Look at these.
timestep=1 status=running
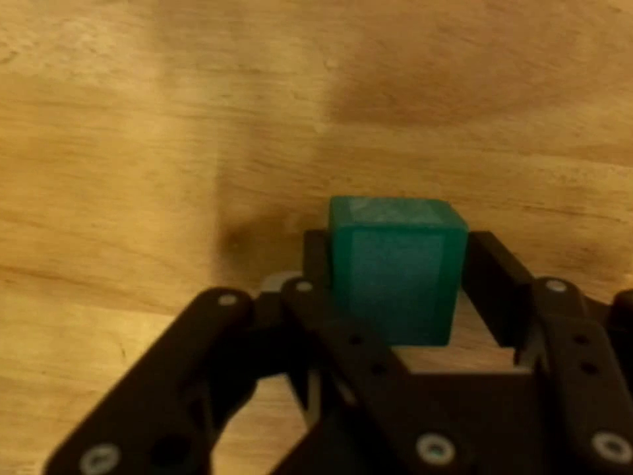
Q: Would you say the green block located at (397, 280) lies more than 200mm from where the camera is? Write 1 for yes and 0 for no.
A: 0
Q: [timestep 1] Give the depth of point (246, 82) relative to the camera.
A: approx. 142mm
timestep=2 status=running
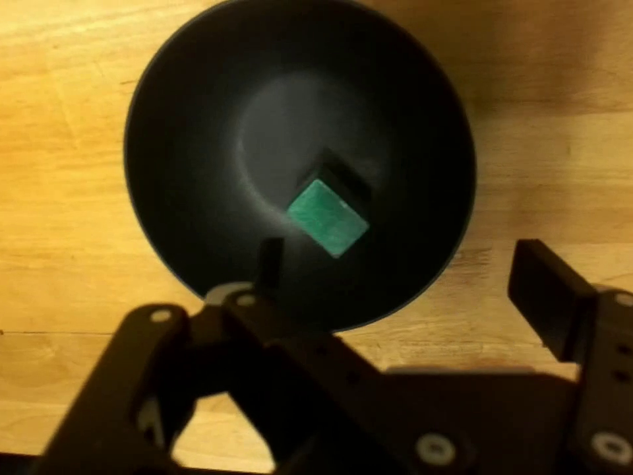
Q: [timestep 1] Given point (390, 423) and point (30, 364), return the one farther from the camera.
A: point (30, 364)
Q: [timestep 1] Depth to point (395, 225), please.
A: approx. 123mm
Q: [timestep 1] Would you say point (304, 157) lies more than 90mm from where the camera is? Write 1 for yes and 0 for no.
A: 1
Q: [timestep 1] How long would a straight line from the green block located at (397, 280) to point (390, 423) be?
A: approx. 60mm
